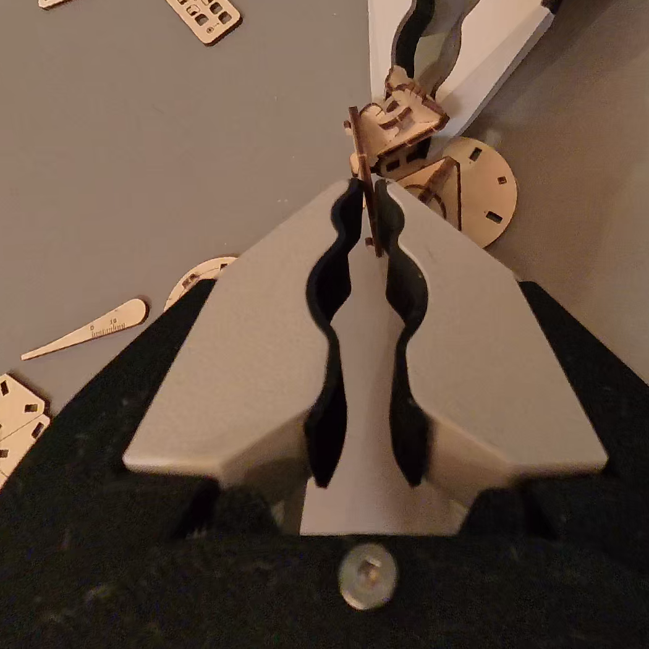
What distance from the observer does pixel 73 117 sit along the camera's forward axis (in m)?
0.263

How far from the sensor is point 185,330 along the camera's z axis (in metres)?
0.089

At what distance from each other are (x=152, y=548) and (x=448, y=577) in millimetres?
33

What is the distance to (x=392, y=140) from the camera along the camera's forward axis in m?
0.153

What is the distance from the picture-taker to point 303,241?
10.6 centimetres

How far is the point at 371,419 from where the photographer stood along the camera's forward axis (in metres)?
0.198

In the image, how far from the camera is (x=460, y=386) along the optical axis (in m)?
0.076

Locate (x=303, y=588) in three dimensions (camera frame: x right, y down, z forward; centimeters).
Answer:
(-0.1, 2.5, 5.5)

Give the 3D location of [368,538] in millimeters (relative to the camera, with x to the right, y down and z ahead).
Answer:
(5, 21, 58)

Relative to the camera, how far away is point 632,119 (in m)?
0.183

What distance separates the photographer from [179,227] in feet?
0.769

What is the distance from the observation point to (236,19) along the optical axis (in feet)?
0.790

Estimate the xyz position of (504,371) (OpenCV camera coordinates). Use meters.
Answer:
(0.029, 0.006, 0.078)
